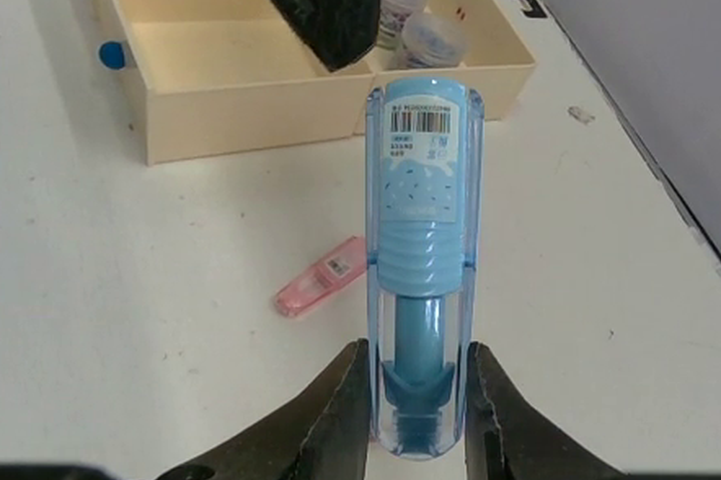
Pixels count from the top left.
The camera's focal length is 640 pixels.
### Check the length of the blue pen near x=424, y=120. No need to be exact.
About 8 centimeters.

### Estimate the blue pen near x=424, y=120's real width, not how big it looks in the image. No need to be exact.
My estimate is 2 centimeters.

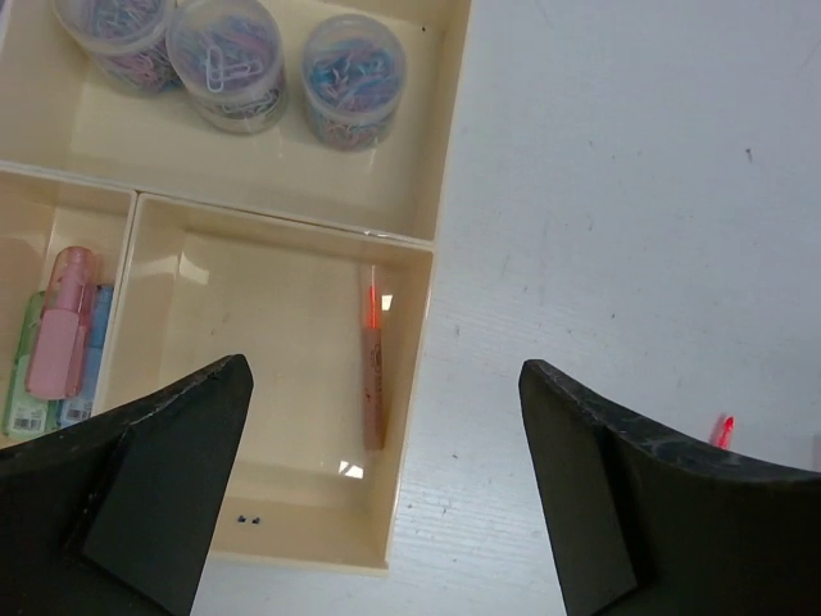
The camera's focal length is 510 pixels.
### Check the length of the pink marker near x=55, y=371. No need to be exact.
About 8 centimeters.

